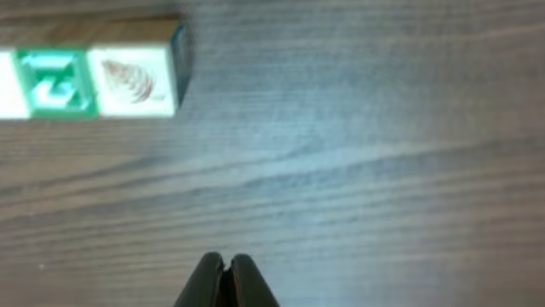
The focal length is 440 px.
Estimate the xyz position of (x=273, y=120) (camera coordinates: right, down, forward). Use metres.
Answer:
(0.000, -0.015, 0.202)

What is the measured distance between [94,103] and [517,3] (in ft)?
0.53

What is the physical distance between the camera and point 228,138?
208mm

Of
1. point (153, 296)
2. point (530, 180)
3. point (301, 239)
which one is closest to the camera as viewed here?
point (530, 180)

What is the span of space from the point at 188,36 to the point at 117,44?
3.4cm

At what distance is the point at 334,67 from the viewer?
7.29 inches

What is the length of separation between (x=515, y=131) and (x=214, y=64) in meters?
0.13

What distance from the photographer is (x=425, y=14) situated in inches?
6.74

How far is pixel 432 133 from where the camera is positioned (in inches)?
8.01

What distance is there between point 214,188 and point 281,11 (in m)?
0.10

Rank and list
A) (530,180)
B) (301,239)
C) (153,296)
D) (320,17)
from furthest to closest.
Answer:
(153,296)
(301,239)
(530,180)
(320,17)

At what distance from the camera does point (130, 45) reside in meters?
0.15

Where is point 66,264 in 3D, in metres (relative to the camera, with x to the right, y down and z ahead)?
(-0.128, 0.068, 0.267)

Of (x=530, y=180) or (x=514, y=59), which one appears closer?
(x=514, y=59)

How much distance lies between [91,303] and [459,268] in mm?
225

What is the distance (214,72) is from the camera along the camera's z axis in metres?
0.19

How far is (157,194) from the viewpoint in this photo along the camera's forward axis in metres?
0.23

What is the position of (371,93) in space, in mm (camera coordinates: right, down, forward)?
(41, -26, 192)

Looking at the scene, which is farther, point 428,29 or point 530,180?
point 530,180

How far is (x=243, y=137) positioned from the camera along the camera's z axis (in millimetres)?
207

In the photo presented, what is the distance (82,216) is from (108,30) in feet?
0.40

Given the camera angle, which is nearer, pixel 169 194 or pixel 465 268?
pixel 169 194

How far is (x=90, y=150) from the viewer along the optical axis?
215 millimetres
